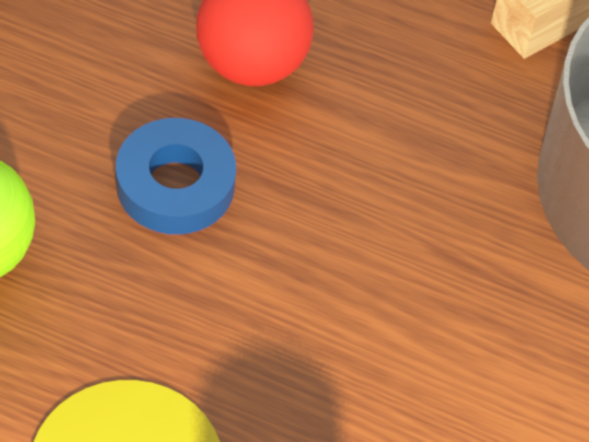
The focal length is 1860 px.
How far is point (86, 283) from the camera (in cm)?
106.4
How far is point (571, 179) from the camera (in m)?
1.059
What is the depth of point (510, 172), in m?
1.128
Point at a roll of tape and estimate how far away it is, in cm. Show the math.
Pixel: (168, 202)
Endpoints: (116, 176), (235, 176)
Apparent span = 235 - 116 = 119 px
Real span ≈ 6.9 cm
Depth = focal length · real span / apparent span = 1860 · 6.9 / 119 = 107.8 cm
